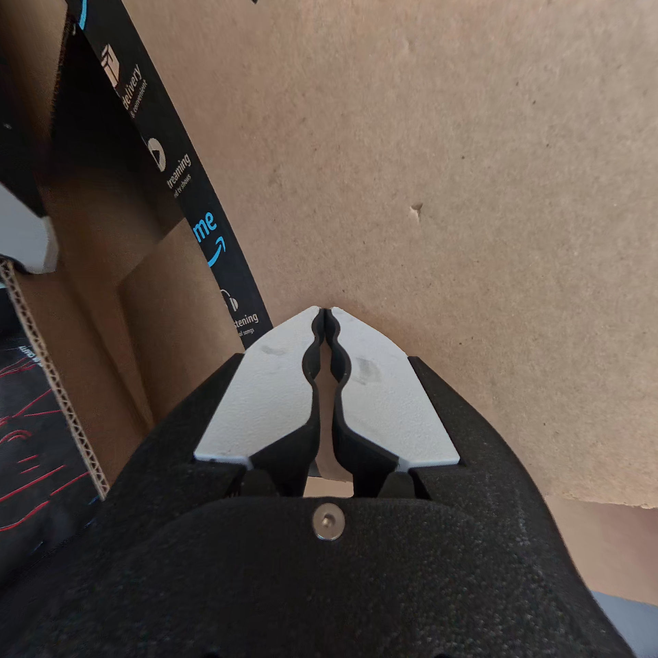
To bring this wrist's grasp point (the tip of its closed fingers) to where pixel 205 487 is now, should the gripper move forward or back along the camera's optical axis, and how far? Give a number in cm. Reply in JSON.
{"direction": "back", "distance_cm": 8.6}

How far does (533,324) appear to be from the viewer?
9.6 centimetres

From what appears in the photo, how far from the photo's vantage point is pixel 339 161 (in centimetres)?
11.4

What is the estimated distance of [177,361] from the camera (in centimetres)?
23.1

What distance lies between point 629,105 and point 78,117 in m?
0.332

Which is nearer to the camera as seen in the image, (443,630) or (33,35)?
(443,630)

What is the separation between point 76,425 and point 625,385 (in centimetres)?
23.2

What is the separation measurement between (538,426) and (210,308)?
189 mm

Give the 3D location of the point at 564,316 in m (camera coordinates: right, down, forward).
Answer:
(0.078, -0.004, 0.091)

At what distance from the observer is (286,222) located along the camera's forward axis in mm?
137

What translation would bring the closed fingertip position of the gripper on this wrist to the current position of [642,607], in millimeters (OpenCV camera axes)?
(248, 230, 74)

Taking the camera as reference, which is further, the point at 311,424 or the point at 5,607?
the point at 5,607

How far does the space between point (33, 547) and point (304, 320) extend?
0.283 meters

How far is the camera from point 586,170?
7.9cm

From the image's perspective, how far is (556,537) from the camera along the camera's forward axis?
52mm

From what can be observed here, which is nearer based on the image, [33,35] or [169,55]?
[169,55]

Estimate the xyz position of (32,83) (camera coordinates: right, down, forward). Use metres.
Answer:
(-0.212, -0.176, 0.198)

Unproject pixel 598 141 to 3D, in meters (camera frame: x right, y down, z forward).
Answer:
(0.074, -0.052, 0.076)

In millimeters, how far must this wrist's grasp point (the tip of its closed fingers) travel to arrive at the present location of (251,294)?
52

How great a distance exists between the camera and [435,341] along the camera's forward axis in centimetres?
11.5

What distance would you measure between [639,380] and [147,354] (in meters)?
0.312

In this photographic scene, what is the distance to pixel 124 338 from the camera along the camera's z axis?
0.831ft

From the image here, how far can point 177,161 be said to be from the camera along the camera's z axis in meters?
0.164

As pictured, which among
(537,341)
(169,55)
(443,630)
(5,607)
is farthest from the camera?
(5,607)

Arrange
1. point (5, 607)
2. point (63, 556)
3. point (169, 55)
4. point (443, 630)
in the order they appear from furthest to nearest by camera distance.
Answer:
1. point (63, 556)
2. point (5, 607)
3. point (169, 55)
4. point (443, 630)

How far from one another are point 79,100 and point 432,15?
0.867 ft

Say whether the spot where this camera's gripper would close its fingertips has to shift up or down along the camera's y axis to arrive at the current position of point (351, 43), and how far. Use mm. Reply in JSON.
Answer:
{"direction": "up", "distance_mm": 93}
